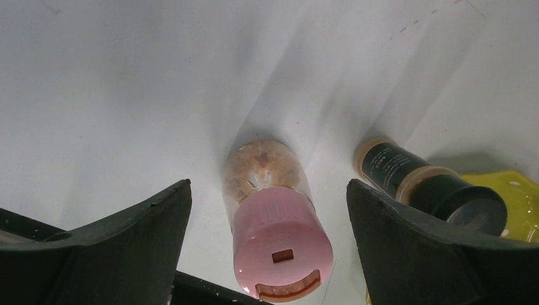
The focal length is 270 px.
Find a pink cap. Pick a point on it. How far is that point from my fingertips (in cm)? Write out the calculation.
Where the fingertips would meet: at (268, 188), depth ≈ 14.9 cm
Pink cap: at (283, 251), depth ≈ 12.2 cm
Forward = object depth - fingertip depth = 12.2 - 14.9 = -2.7 cm
Right of the fingertips ≈ 0.7 cm
Down from the fingertips ≈ 2.5 cm
Straight-line distance = sqrt(forward^2 + right^2 + down^2) = sqrt((-2.7)^2 + 0.7^2 + 2.5^2) = 3.7 cm
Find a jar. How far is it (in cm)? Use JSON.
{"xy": [423, 185], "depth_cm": 15.2}
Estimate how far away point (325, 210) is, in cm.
24.4
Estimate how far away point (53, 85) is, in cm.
18.5
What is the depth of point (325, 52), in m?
0.20
